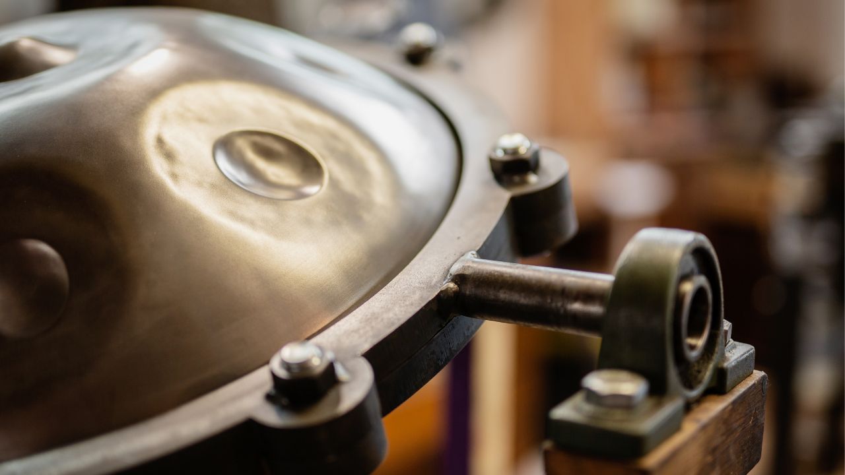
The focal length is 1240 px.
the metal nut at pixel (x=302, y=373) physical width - 25 mm
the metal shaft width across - 26 mm
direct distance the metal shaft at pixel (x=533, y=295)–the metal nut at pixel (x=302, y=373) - 109 mm
